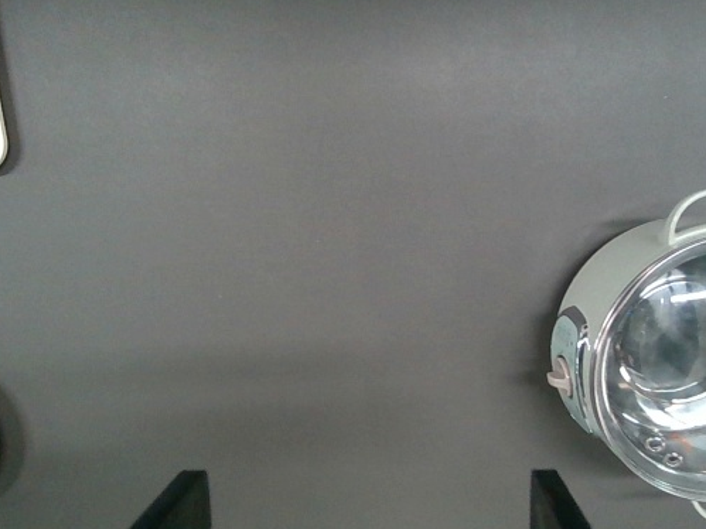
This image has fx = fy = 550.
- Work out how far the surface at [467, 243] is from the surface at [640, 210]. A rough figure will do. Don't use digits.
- one hundred eighty-two millimetres
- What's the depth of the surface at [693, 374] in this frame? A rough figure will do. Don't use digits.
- five hundred twenty-three millimetres
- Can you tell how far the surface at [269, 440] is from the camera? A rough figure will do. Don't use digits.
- six hundred twenty-six millimetres
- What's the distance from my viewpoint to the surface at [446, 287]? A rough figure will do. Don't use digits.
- five hundred eighty-one millimetres
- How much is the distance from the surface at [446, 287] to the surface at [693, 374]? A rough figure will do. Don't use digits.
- two hundred sixty-seven millimetres
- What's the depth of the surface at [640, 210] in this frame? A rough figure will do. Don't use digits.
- five hundred fifty millimetres
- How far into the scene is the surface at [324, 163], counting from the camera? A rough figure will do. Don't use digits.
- five hundred seventy-five millimetres
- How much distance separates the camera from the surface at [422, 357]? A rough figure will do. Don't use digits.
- five hundred ninety-five millimetres
